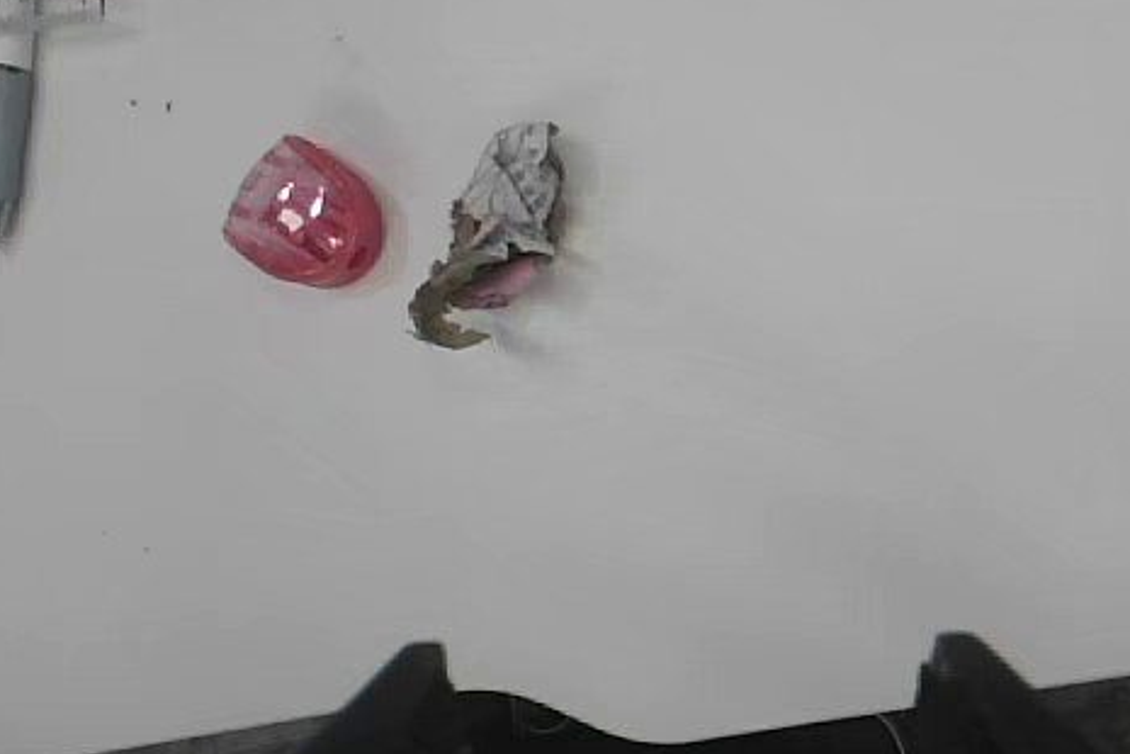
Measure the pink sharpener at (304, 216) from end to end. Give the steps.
True span ≈ 4.2 cm
Edge pixels: (246, 177), (373, 262)
Span in the image = √((373 − 246)² + (262 − 177)²) = 153 px
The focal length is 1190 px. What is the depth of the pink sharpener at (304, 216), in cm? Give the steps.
Distance from the camera = focal length × true span / span in the image = 1190 × 4.2 / 153 = 32.7 cm
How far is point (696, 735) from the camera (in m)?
0.336
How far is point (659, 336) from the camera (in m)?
0.336
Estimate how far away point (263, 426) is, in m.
0.356
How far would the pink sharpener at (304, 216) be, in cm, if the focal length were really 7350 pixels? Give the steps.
Distance from the camera = focal length × true span / span in the image = 7350 × 4.2 / 153 = 201.8 cm
